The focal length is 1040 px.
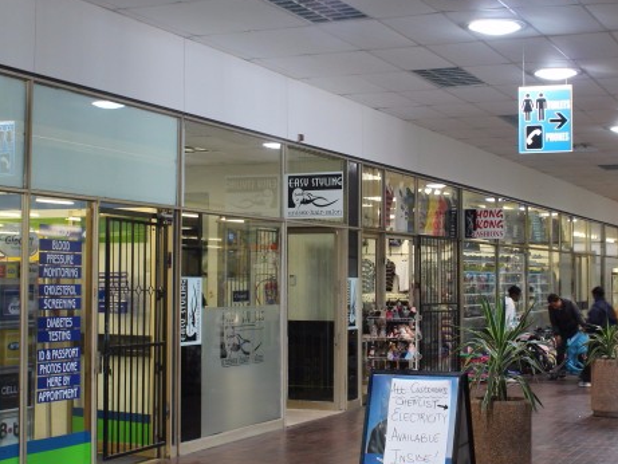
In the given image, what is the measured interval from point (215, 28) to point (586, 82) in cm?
473

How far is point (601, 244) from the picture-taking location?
27.6 metres

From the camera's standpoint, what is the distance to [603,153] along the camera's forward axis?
1837cm

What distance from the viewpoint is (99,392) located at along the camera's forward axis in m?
9.21

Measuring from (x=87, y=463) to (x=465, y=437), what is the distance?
11.6 ft

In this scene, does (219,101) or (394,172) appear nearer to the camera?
(219,101)

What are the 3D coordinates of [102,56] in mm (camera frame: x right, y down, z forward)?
(-1758, -1493, 8955)

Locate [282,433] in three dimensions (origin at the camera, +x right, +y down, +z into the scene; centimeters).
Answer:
(-28, 215, 1123)

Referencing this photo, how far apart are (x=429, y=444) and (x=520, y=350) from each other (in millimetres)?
1348

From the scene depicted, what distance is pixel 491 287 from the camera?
18.6m

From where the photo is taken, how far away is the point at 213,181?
10.5 metres

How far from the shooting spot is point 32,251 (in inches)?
324

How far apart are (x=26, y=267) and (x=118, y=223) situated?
137 centimetres

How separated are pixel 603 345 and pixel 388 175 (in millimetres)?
4196

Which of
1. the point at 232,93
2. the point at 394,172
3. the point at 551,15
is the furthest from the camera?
the point at 394,172

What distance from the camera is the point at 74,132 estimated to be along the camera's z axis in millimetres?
8663

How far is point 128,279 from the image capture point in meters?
9.50

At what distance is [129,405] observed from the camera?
31.4 ft

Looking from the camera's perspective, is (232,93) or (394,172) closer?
(232,93)

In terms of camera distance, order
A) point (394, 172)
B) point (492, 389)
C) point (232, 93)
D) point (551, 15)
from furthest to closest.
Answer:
point (394, 172) > point (232, 93) > point (551, 15) > point (492, 389)

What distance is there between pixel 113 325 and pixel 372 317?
17.2 ft

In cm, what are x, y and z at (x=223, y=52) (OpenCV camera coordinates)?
(-87, -183, 1066)

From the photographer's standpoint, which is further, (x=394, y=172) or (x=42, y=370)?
(x=394, y=172)
